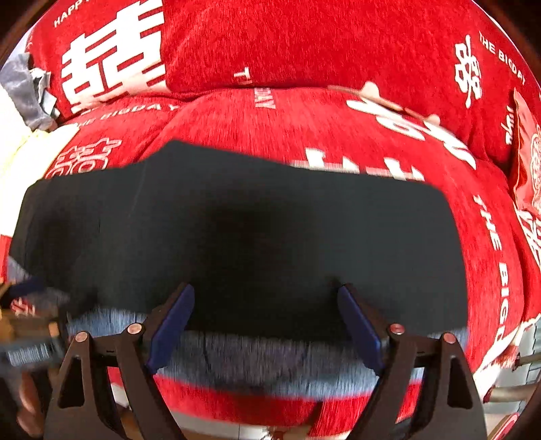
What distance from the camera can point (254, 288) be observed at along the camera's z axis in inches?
5.07

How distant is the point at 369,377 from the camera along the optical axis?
0.340 ft

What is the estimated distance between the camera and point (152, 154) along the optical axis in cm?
18.7

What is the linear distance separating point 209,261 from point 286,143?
0.546 feet

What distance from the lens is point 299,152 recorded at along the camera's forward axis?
22.2 centimetres

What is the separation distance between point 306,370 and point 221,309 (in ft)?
0.221

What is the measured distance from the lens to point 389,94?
319 millimetres

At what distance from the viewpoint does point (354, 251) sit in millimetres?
138

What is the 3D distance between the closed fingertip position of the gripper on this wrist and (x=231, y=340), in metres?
0.042

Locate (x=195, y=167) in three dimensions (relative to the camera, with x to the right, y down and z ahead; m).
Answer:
(-0.064, -0.056, 0.174)

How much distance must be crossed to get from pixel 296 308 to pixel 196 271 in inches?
2.79

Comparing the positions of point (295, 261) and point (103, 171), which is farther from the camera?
point (103, 171)

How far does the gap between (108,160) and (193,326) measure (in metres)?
0.290

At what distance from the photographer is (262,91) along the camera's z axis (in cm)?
34.9

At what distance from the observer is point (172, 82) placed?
1.133 feet

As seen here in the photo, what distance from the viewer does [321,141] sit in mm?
239

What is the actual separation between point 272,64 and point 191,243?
0.371 meters

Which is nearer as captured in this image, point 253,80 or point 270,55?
point 270,55

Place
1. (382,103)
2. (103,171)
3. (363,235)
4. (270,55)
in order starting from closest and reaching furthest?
1. (363,235)
2. (103,171)
3. (270,55)
4. (382,103)

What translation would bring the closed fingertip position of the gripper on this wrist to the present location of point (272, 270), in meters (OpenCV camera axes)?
(0.002, -0.010, 0.005)

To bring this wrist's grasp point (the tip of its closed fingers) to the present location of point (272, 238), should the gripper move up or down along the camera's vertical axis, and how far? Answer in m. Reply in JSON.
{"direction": "up", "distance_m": 0.030}

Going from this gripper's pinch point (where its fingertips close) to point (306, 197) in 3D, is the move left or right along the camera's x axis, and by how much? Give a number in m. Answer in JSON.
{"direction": "right", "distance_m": 0.029}

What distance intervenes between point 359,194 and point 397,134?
0.239 m

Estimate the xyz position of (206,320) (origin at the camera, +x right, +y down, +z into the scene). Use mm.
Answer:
(-38, 58, 120)

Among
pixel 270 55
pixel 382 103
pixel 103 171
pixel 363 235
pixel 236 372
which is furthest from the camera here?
pixel 382 103

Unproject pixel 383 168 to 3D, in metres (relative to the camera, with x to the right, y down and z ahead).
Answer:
(0.143, -0.075, 0.218)

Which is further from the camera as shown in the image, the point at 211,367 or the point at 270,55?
the point at 270,55
